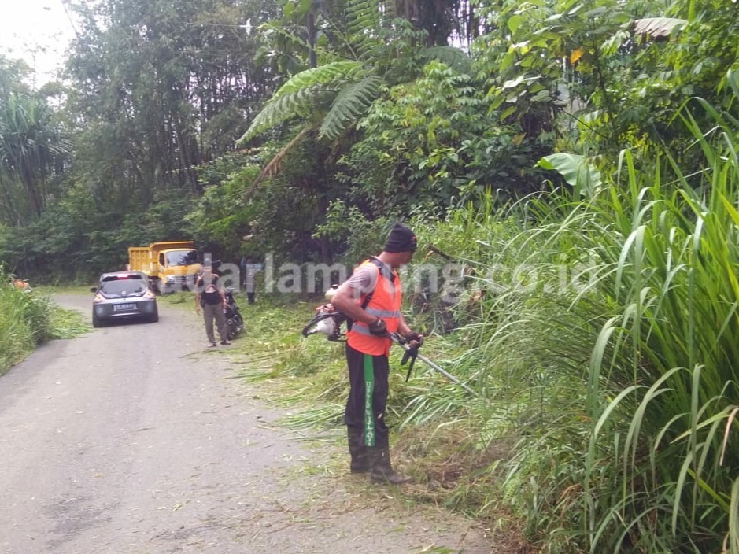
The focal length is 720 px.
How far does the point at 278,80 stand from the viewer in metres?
24.6

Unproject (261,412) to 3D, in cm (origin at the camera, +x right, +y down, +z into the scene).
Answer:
(-119, 150, 797)

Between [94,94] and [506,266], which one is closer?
[506,266]

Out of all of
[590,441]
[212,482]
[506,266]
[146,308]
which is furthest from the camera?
[146,308]

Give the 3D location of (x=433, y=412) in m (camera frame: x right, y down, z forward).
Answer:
(0.51, 1.09, 5.75)

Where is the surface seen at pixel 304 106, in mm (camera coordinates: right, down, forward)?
(-1279, -3377, 14249)

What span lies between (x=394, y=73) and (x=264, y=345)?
577cm

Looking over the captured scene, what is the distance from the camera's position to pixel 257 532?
457 centimetres

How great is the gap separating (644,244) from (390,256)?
225cm

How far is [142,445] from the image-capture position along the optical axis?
691 centimetres

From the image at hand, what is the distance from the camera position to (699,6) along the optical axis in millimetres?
5712

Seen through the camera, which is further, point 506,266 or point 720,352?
point 506,266

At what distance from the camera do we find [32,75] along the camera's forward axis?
48.8m

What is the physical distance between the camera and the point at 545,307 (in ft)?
11.9

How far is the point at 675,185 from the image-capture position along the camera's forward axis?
168 inches

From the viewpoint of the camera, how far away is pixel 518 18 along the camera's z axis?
230 inches

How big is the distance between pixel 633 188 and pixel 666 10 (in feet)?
12.2

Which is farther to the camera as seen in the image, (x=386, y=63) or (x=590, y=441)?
(x=386, y=63)

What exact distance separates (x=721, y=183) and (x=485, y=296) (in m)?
2.60

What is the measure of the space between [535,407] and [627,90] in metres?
3.88

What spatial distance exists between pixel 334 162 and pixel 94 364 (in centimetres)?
768

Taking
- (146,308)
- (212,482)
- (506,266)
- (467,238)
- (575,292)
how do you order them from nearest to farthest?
(575,292) → (506,266) → (212,482) → (467,238) → (146,308)

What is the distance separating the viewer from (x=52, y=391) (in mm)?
10131
